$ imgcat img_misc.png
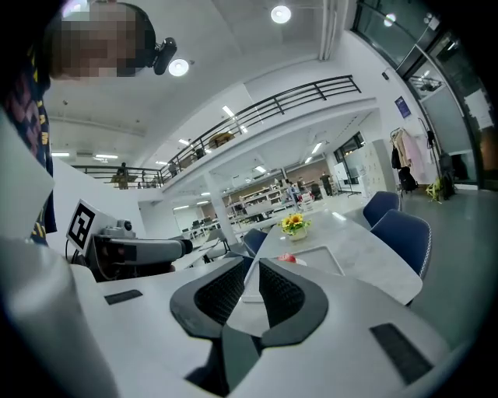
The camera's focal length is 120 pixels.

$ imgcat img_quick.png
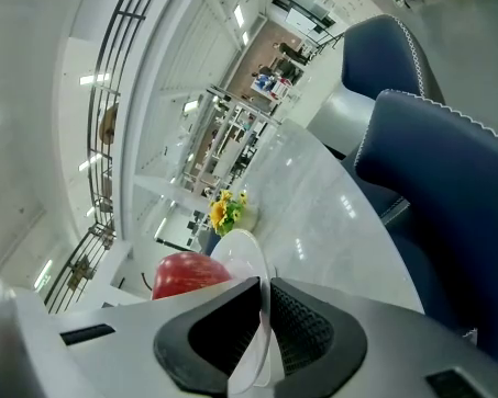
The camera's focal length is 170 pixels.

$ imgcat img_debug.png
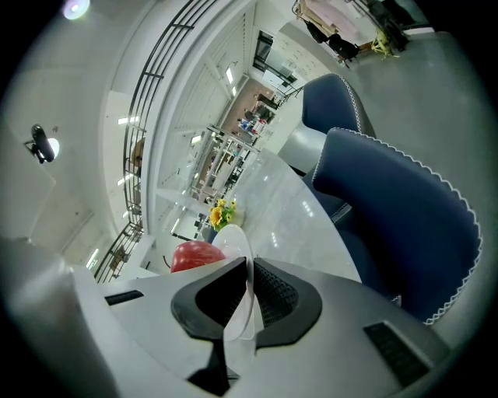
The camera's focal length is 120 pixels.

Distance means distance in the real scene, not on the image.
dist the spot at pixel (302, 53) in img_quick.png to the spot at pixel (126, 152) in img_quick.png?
My estimate is 570 centimetres.
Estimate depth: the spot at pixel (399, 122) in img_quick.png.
15 centimetres.
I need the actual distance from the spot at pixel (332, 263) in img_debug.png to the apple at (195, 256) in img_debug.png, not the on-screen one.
I'd say 21 centimetres.
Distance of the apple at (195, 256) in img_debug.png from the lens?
About 11 centimetres.
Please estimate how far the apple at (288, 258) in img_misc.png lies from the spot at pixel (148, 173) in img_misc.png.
Estimated: 550 centimetres.
